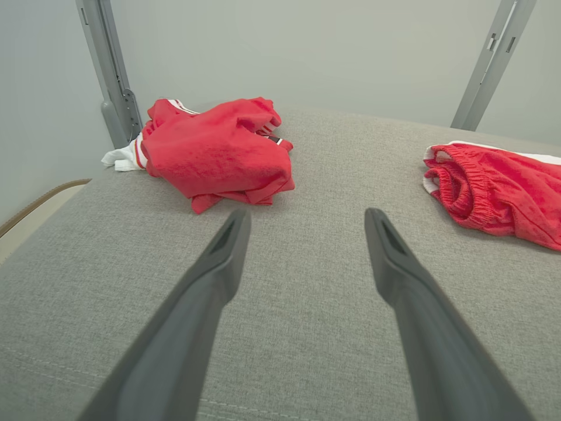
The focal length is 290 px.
depth of the spot at column 416, row 118: 78.2 centimeters
depth of the spot at column 237, row 29: 73.3 centimeters
depth of the spot at column 382, row 142: 40.5 centimeters
depth of the spot at column 11, row 365: 21.0 centimeters
depth of the spot at column 240, row 184: 25.9 centimeters
depth of the spot at column 118, row 90: 83.4 centimeters
